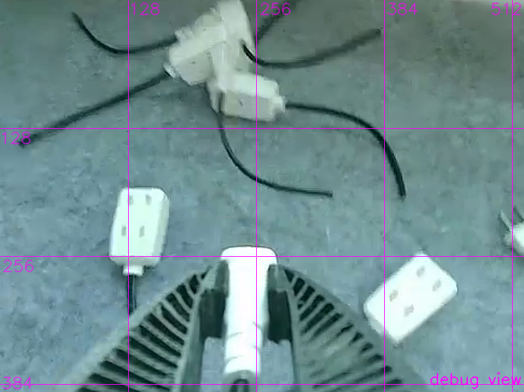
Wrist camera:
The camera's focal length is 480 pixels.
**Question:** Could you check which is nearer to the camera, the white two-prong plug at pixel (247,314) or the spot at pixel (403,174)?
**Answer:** the white two-prong plug at pixel (247,314)

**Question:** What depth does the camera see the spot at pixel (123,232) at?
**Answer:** 31.3 cm

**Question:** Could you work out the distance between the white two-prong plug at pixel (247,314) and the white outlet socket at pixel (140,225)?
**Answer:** 21.1 cm

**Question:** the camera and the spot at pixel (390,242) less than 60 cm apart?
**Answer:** yes

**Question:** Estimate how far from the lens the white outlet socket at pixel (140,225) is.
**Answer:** 31.4 cm

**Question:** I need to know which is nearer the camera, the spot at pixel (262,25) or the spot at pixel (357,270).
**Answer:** the spot at pixel (357,270)

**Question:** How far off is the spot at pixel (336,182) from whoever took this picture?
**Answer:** 34.0 cm

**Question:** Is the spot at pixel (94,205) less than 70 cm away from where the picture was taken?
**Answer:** yes

